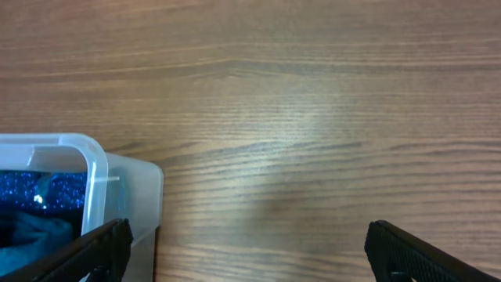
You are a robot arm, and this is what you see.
Find the left/right offset of the blue cloth at (34, 236) relative to the tips of the gripper.
A. right 8 in B. left 8 in
B. left 8 in
how far left or right do the fingers have to go to be in line with the container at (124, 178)
A. right 4 in B. left 4 in
B. left 4 in
How far does the blue cloth at (34, 236) lie from the point of view of this shot?
A. 9 in B. 43 in C. 20 in D. 94 in
A. 9 in
Looking down the gripper's axis, how far ahead of the tips is the container?
A. 5 in B. 17 in C. 9 in D. 32 in
A. 5 in
